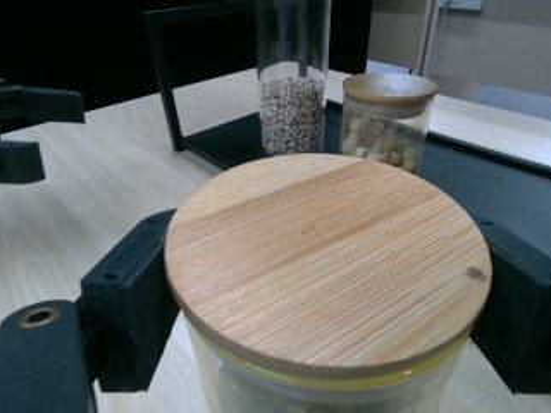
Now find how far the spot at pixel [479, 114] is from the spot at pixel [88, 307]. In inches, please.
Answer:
Close to 22.4 in.
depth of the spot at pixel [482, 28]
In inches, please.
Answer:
The spot at pixel [482, 28] sits about 62.4 in away.
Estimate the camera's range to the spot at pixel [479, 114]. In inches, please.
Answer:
Looks like 20.3 in.
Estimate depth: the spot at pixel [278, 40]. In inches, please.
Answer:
About 13.8 in.
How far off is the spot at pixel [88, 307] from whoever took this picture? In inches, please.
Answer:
2.7 in, roughly.
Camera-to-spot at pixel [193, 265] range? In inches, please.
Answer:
The camera is 2.8 in from the spot at pixel [193, 265].
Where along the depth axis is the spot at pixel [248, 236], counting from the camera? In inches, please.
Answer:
The spot at pixel [248, 236] sits about 3.1 in away.
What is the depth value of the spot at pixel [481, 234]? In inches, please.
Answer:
Maybe 3.1 in.
